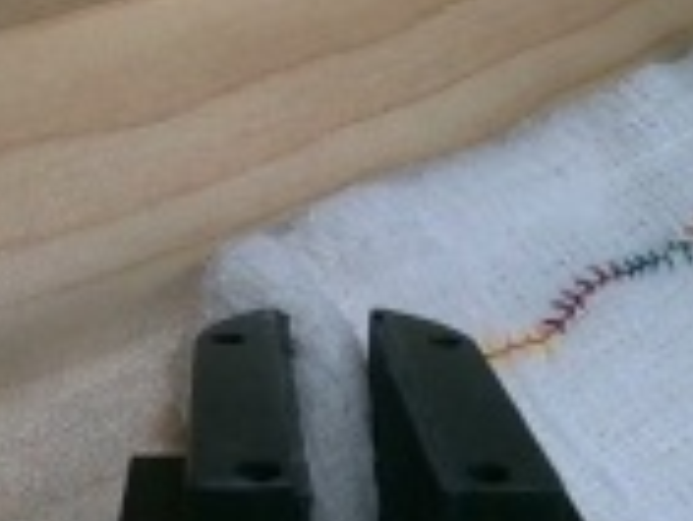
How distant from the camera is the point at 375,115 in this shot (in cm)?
14.9

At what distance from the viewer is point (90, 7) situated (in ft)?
0.473

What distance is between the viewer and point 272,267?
0.109 meters

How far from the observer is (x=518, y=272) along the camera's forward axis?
0.122 m

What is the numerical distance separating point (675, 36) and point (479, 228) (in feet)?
0.246

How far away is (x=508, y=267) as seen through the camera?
0.399ft

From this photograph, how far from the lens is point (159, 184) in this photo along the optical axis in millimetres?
131

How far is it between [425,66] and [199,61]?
0.034 meters

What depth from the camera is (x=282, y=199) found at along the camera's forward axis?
0.134 m

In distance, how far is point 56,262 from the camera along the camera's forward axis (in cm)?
11.9

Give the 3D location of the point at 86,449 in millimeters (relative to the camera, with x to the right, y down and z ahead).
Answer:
(-27, 20, 107)

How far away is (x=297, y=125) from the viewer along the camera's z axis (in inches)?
5.65

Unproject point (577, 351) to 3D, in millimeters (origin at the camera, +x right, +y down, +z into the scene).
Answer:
(24, 10, 114)

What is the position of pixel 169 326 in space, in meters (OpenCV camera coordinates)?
(-0.020, 0.007, 0.118)

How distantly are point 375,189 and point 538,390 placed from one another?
33mm

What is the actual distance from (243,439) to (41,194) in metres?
0.057
